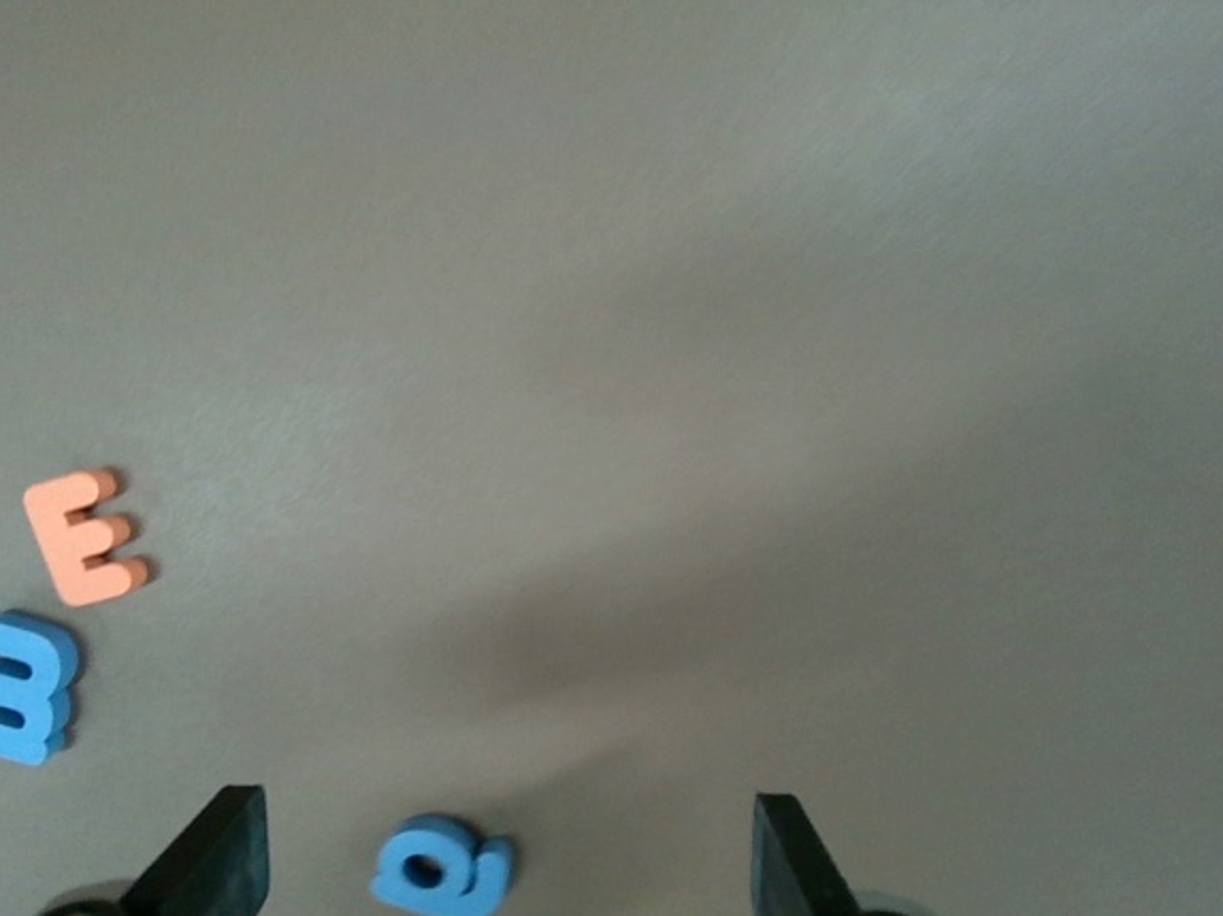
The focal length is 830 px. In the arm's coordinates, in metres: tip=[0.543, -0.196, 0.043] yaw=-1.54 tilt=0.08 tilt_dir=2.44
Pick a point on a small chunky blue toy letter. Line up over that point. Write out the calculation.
Small chunky blue toy letter: at (33, 672)
Spot straight below the gripper: (532, 733)
Offset right in the image ≈ -0.127 m
Offset up in the image ≈ 0.019 m
Image right, in the arm's axes = (cos(yaw), sin(yaw)) = (cos(-1.54), sin(-1.54)) = (0.031, -1.000)
Image up, in the arm's axes = (-sin(yaw), cos(yaw)) = (1.000, 0.031)
Move = offset right * image right + offset up * image up = -0.127 * (0.031, -1.000) + 0.019 * (1.000, 0.031) = (0.015, 0.128) m
Goal = tip + move = (0.543, -0.196) + (0.015, 0.128) = (0.558, -0.068) m
Length of the move = sqrt(0.015^2 + 0.128^2) = 0.129 m
Lined up to begin with (within 0.02 m)? 0.129 >= 0.02, so no
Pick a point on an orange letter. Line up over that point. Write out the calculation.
Orange letter: at (75, 542)
Spot straight below the gripper: (532, 733)
Offset right in the image ≈ -0.111 m
Offset up in the image ≈ 0.053 m
Image right, in the arm's axes = (cos(yaw), sin(yaw)) = (cos(-1.54), sin(-1.54)) = (0.031, -1.000)
Image up, in the arm's axes = (-sin(yaw), cos(yaw)) = (1.000, 0.031)
Move = offset right * image right + offset up * image up = -0.111 * (0.031, -1.000) + 0.053 * (1.000, 0.031) = (0.050, 0.113) m
Goal = tip + move = (0.543, -0.196) + (0.050, 0.113) = (0.593, -0.083) m
Length of the move = sqrt(0.050^2 + 0.113^2) = 0.124 m
Lined up to begin with (within 0.02 m)? 0.124 >= 0.02, so no
